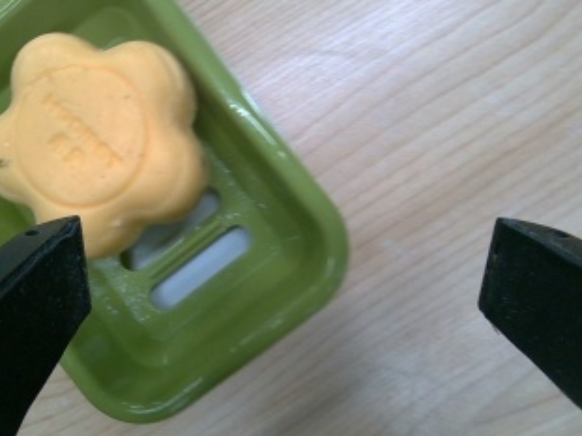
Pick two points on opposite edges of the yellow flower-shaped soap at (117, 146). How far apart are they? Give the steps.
Physical size ≈ 6.3 cm
Endpoints: (11, 74), (196, 199)
Size in the image = √((196 - 11)² + (199 - 74)²) = 223 px
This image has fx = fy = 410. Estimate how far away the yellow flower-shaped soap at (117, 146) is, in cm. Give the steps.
Depth = focal length × physical size / size in the image = 410 × 6.3 / 223 = 11.6 cm
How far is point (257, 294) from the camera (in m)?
0.140
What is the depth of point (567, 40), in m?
0.142
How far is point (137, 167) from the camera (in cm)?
10.7
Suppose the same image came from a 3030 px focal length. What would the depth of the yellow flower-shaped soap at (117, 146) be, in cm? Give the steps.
Depth = focal length × physical size / size in the image = 3030 × 6.3 / 223 = 85.6 cm
